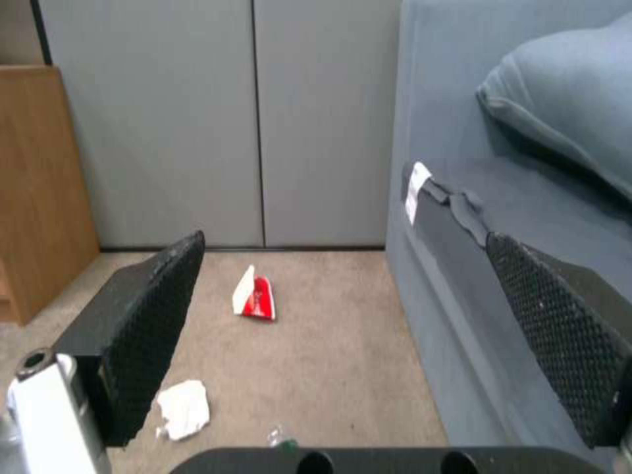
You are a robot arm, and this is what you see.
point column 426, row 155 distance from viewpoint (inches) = 30.6
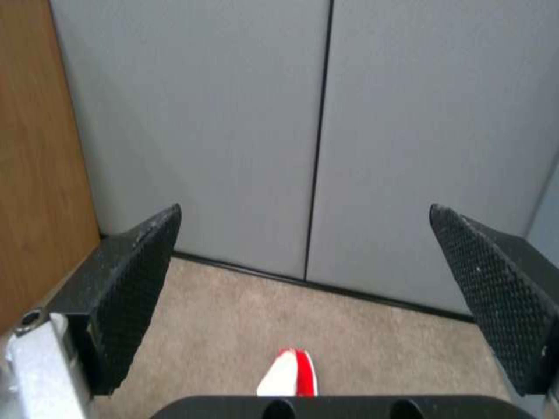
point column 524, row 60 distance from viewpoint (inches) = 15.6
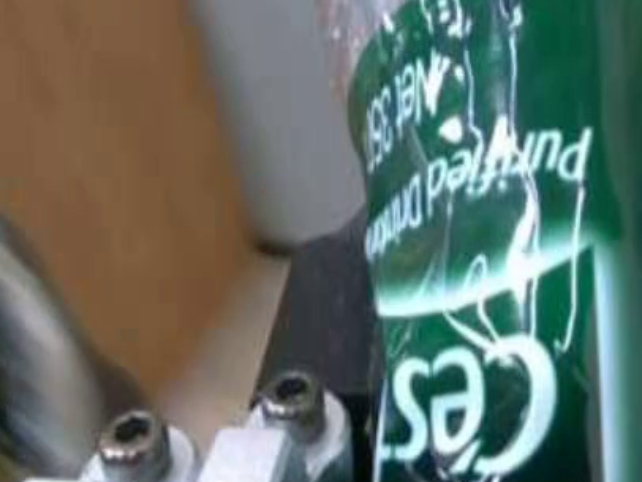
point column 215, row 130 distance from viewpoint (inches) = 36.1
